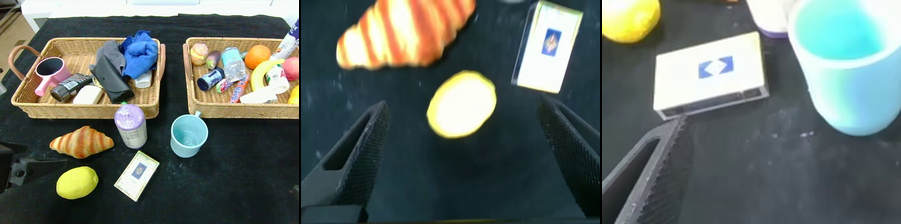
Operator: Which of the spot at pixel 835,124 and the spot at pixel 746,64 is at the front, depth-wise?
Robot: The spot at pixel 835,124.
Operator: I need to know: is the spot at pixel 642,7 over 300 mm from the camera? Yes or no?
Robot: Yes.
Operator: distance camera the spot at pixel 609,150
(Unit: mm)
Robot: Approx. 404 mm.
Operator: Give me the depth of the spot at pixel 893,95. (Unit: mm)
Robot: Approx. 304 mm.
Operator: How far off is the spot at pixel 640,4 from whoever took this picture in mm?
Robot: Approx. 448 mm.
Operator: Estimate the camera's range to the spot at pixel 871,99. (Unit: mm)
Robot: Approx. 297 mm.
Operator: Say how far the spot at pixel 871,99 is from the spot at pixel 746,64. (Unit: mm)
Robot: Approx. 133 mm.
